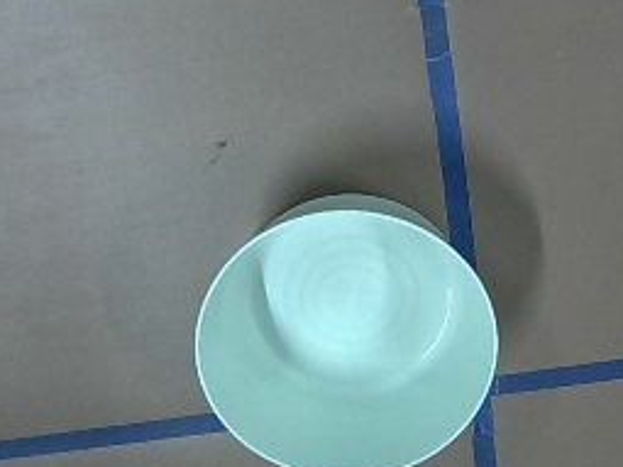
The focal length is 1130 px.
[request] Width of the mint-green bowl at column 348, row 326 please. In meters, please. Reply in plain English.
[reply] I'd estimate 0.114 m.
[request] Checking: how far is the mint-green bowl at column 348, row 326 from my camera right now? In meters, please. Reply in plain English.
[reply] Roughly 0.488 m.
